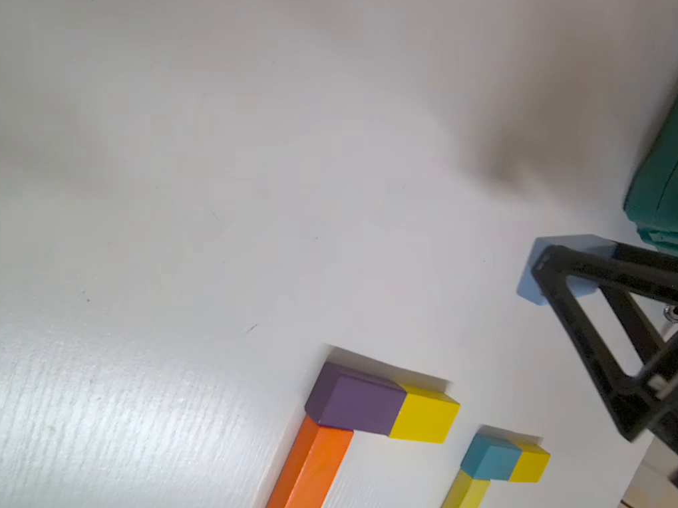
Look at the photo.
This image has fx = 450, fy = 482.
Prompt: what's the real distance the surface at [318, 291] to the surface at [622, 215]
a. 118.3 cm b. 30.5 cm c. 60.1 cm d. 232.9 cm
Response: b

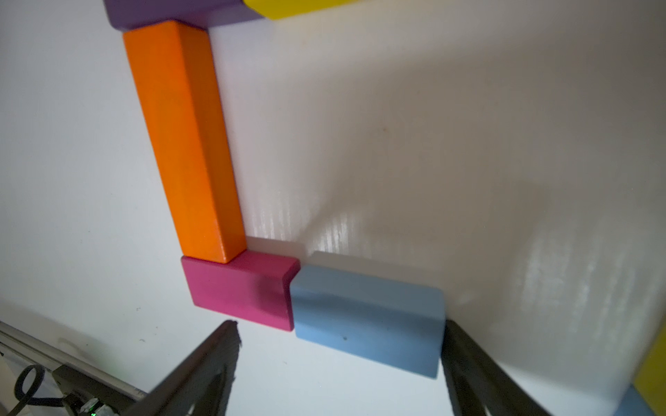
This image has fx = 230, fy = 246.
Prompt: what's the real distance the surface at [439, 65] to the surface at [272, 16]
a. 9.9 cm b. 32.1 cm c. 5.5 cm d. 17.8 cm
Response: c

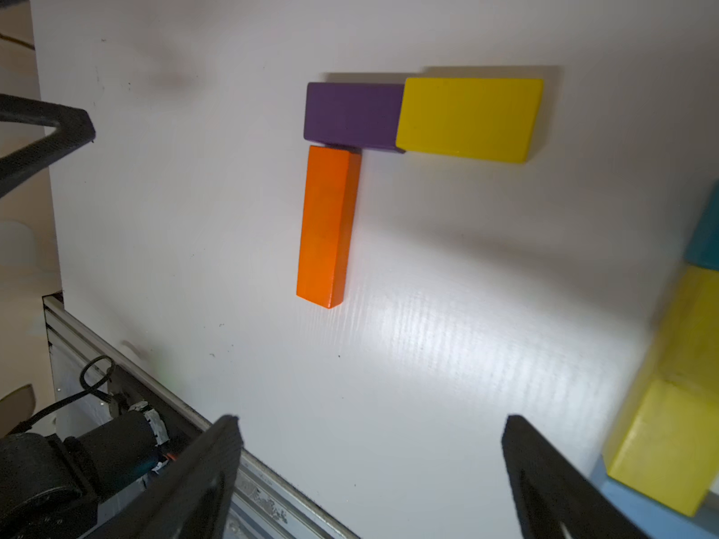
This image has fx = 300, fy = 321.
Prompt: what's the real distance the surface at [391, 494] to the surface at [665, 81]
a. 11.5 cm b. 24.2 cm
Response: b

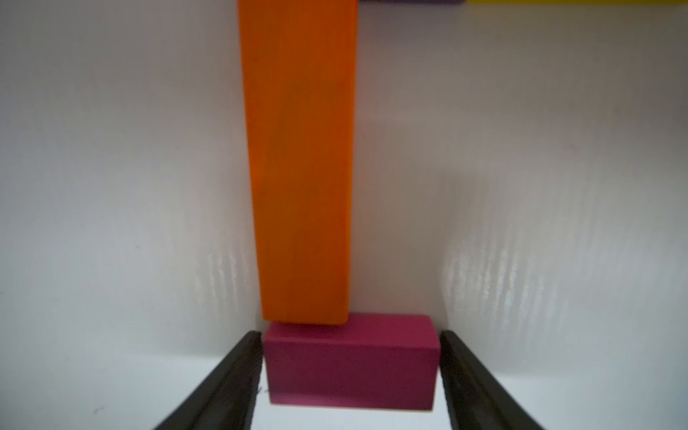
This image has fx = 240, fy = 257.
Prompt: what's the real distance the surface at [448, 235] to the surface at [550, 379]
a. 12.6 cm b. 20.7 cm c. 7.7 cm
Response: c

